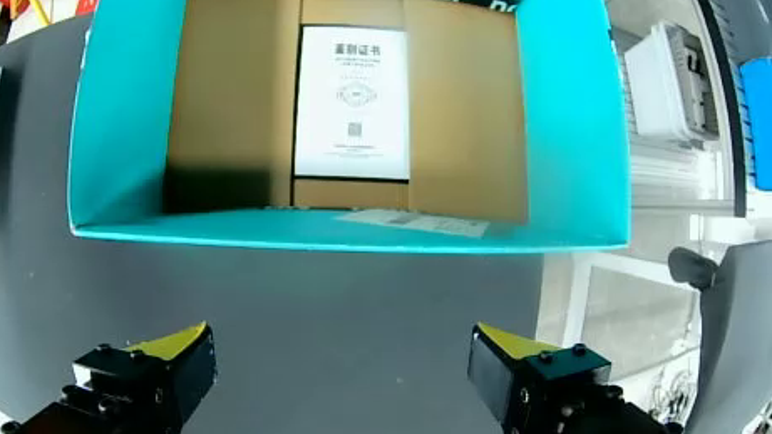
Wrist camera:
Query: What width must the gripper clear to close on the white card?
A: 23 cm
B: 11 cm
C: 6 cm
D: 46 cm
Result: B
